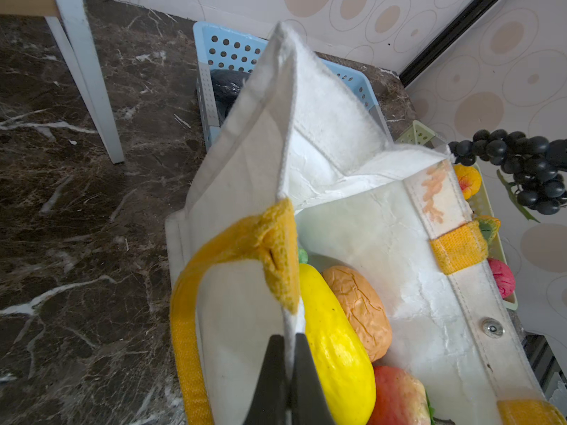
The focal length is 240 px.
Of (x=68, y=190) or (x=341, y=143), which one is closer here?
(x=341, y=143)

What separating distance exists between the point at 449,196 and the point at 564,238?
60.8 cm

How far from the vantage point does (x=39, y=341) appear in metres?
0.196

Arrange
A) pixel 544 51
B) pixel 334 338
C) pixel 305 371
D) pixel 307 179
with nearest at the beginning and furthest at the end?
pixel 305 371
pixel 307 179
pixel 334 338
pixel 544 51

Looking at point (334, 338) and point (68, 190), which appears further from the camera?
point (68, 190)

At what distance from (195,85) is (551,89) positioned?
2.380 feet

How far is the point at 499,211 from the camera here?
0.599m

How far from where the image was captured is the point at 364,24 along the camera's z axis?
537mm

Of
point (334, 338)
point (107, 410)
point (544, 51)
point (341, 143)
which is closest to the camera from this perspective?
point (341, 143)

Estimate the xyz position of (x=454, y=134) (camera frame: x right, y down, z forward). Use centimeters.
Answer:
(47.9, -20.5, 65.5)

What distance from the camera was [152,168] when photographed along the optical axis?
285mm

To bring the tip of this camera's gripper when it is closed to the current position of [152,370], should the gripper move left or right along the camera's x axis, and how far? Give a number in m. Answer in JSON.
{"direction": "left", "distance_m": 0.122}

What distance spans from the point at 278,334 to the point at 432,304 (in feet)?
0.644

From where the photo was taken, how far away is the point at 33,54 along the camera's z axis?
269 millimetres

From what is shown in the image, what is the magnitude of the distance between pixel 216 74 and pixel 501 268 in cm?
53.4

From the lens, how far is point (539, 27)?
502mm

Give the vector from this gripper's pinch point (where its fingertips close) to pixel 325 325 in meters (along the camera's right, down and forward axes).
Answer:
(0.031, 0.027, 0.081)

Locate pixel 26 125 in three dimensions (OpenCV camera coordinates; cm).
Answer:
(-26.1, -8.3, 24.3)

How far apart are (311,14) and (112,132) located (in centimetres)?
44.9

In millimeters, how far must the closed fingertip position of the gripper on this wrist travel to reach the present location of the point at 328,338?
91

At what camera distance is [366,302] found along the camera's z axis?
0.226 m

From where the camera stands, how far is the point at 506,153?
0.924 ft

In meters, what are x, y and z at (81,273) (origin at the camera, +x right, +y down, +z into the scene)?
(-0.188, 0.053, 0.222)

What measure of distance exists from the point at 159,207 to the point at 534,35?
81.4 centimetres

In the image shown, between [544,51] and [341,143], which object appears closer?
[341,143]

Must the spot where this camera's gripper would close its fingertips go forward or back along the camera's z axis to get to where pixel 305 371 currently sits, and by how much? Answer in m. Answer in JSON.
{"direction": "back", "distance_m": 0.021}

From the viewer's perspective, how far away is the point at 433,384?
0.739 ft
